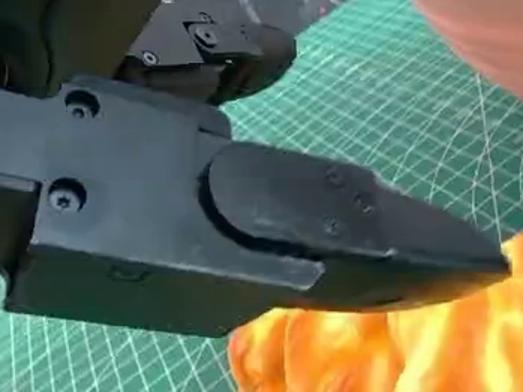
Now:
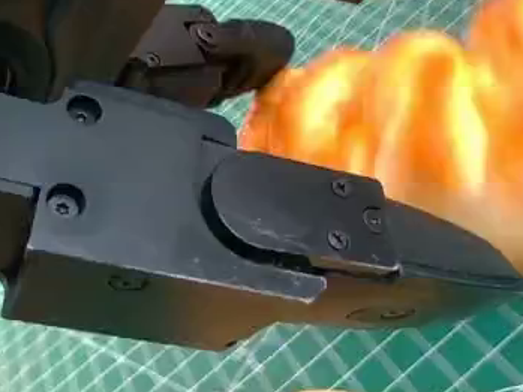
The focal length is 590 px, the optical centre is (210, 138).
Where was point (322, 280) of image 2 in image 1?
on the gripper
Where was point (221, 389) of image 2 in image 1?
out of view
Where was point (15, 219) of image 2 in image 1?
on the gripper
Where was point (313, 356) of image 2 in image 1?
out of view
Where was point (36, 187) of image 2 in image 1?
on the gripper
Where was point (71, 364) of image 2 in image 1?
out of view
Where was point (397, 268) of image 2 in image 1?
on the gripper
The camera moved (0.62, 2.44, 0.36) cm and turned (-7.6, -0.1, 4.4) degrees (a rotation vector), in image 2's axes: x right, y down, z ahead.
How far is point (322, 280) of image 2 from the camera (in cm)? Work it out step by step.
In image 1: it moves with the camera, so can't triangulate
Depth by eye: about 7.6 cm
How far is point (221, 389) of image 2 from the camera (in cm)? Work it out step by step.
In image 1: out of view, so can't triangulate
Depth by eye: about 16.3 cm
